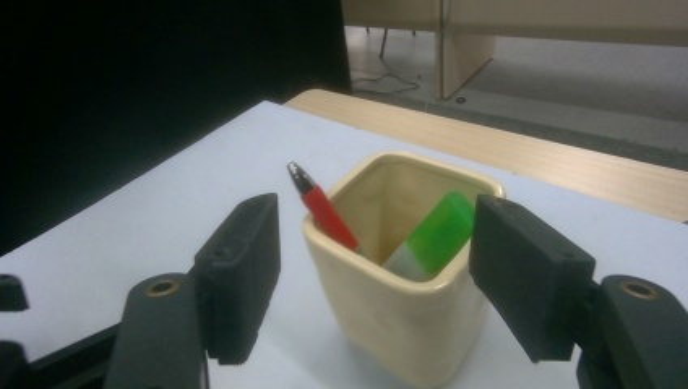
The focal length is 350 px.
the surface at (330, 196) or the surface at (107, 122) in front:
The surface at (330, 196)
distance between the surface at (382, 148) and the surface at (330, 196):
23 cm
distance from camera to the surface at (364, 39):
277 cm
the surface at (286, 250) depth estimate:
32 cm
